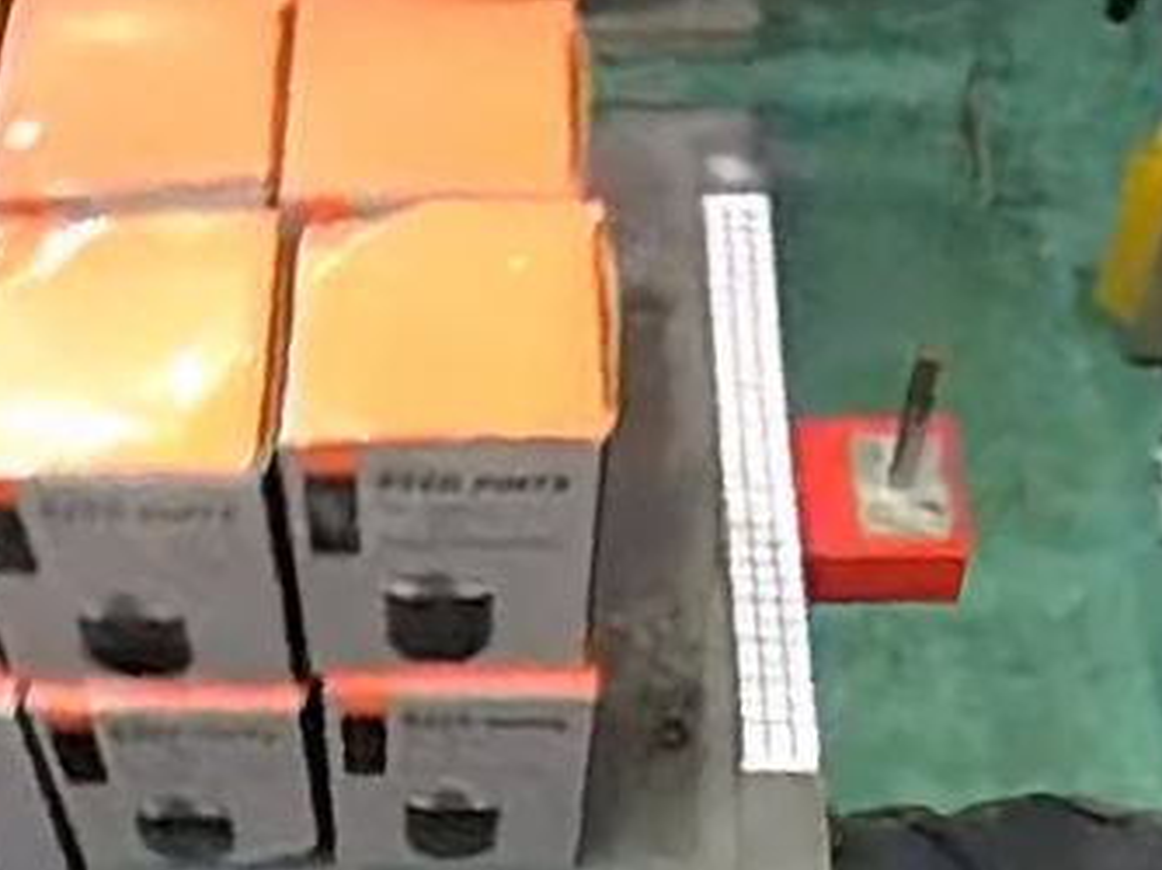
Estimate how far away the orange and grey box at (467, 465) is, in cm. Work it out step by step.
Edges: (446, 199), (446, 665)
Physical span ≈ 14.2 cm
Span in pixels = 665 − 199 = 466 px
Focal length ≈ 2020 px
Depth = focal length × physical span / span in pixels = 2020 × 14.2 / 466 = 61.6 cm
